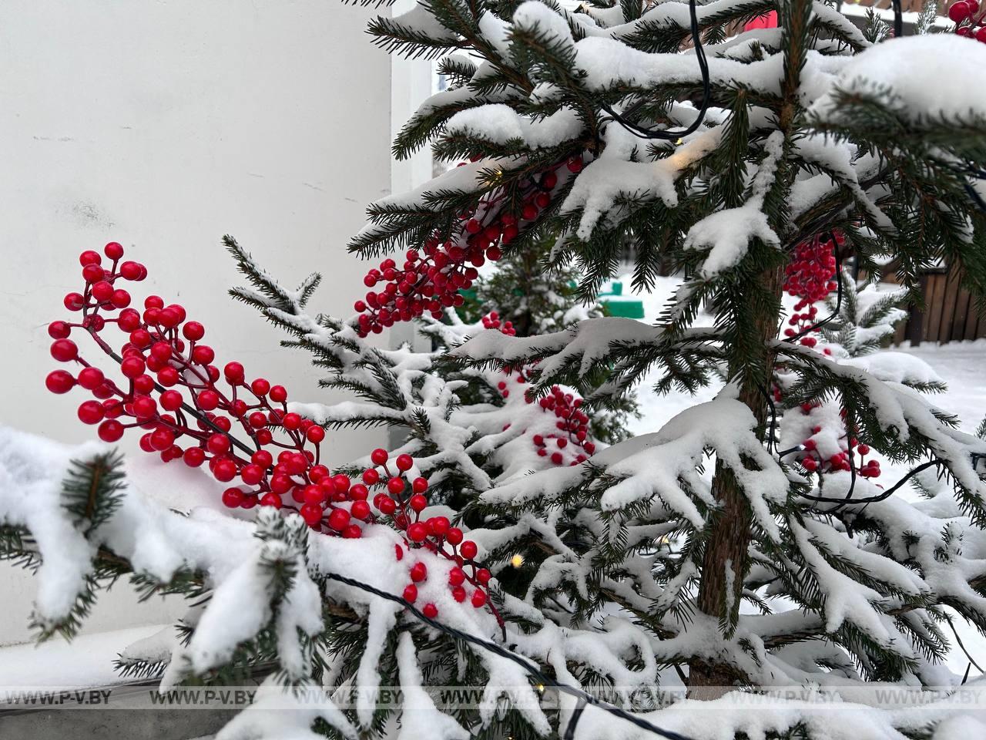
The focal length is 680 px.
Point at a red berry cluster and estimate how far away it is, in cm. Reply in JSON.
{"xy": [250, 408], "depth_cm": 53.4}
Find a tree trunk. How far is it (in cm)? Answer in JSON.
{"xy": [732, 525], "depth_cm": 72.6}
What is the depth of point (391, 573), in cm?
54.7
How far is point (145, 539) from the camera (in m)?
0.422
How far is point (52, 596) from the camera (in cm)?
38.2
